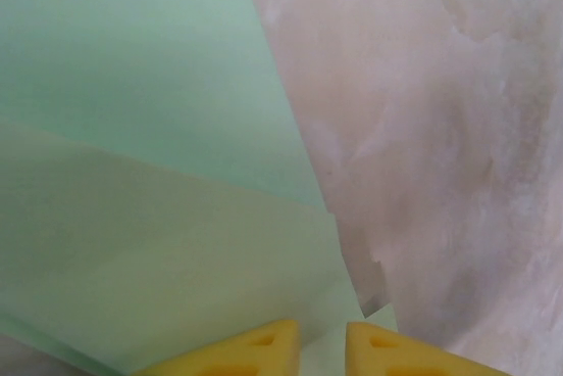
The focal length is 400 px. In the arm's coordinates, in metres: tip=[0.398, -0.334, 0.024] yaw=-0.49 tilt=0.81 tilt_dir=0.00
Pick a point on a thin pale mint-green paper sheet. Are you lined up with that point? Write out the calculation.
Thin pale mint-green paper sheet: pixel (135, 51)
Spot straight below the gripper: (305, 330)
Gap right in the picture ≈ -0.037 m
Gap up in the picture ≈ 0.061 m
Picture right, in the arm's axes = (cos(yaw), sin(yaw)) = (cos(-0.49), sin(-0.49)) = (0.882, -0.471)
Picture up, in the arm's axes = (-sin(yaw), cos(yaw)) = (0.471, 0.882)
Move = gap right × picture right + gap up × picture up = -0.037 × (0.882, -0.471) + 0.061 × (0.471, 0.882) = (-0.004, 0.071) m
New position = tip + move = (0.398, -0.334) + (-0.004, 0.071) = (0.394, -0.263) m
Distance to move = √((-0.004)² + 0.071²) = 0.071 m
Lined up (within 0.02 m)? 0.071 ≥ 0.02, so no
